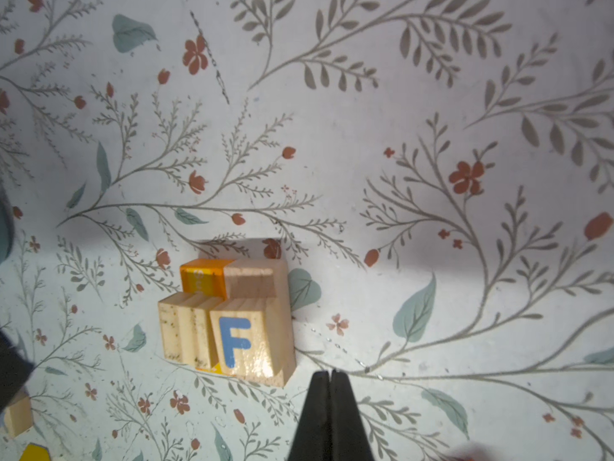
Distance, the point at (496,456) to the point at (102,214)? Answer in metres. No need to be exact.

0.26 m

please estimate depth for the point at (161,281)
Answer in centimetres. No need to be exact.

19 cm

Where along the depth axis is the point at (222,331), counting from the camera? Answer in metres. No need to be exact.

0.13 m

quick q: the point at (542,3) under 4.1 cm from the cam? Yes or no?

no

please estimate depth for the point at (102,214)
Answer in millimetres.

199 mm

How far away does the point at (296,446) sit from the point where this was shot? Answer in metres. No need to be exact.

0.06 m

